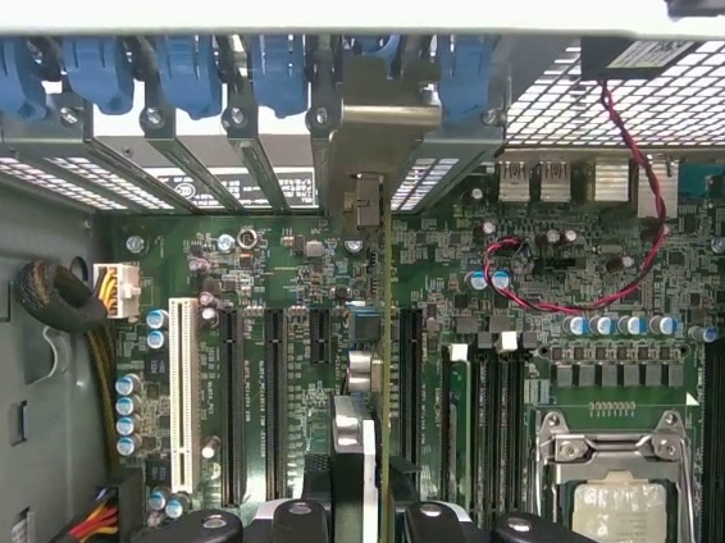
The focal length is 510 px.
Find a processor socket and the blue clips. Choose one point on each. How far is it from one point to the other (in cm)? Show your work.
Processor socket: at (615, 493), depth ≈ 22.9 cm
Blue clips: at (187, 69), depth ≈ 10.7 cm
Difference in the image plane ≈ 21.0 cm
Depth difference = 22.9 − 10.7 = 12.2 cm
Straight-line distance = √(difference in the image plane² + depth difference²) = √(21.0² + 12.2²) = 24.3 cm
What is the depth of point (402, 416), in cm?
23.3
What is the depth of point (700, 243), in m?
0.233
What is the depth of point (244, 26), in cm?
8.1
